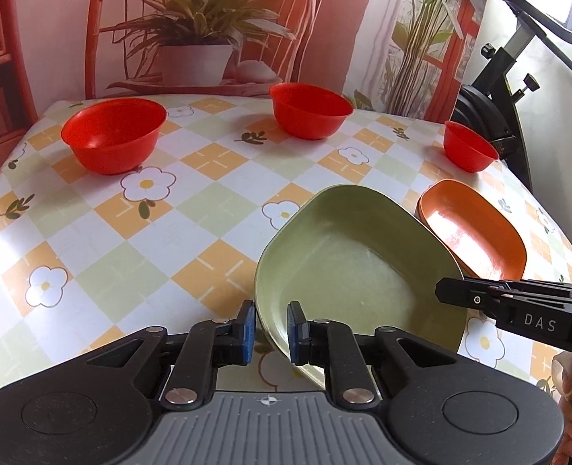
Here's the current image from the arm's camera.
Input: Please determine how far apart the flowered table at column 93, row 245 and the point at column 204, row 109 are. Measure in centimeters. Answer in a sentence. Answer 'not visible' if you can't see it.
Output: As the crow flies, the flowered table at column 93, row 245 to the point at column 204, row 109 is 27.8 centimeters.
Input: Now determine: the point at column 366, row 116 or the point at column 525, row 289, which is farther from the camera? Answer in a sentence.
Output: Between the point at column 366, row 116 and the point at column 525, row 289, the greater distance from the camera belongs to the point at column 366, row 116.
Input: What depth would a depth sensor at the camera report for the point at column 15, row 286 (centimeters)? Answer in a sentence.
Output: The point at column 15, row 286 has a depth from the camera of 16.7 centimeters.
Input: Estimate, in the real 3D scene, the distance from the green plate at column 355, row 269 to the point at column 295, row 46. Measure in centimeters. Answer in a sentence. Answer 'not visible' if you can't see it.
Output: Measured point to point, the green plate at column 355, row 269 and the point at column 295, row 46 are 51.2 centimeters apart.
